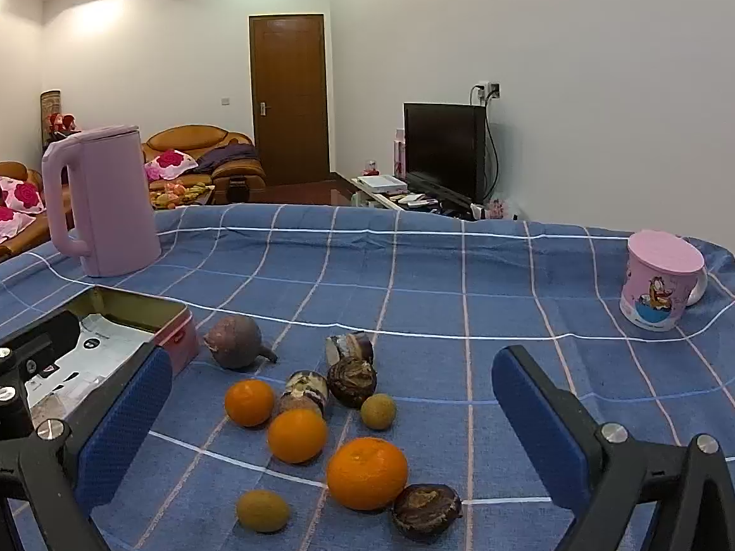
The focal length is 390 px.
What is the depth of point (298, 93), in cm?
434.7
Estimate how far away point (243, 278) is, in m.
0.500
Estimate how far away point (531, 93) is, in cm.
136.1
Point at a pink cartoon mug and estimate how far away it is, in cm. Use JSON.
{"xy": [659, 278], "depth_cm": 29.3}
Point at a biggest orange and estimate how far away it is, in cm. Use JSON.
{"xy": [366, 472], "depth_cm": 18.2}
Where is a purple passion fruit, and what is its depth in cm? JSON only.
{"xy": [233, 342], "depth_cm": 30.6}
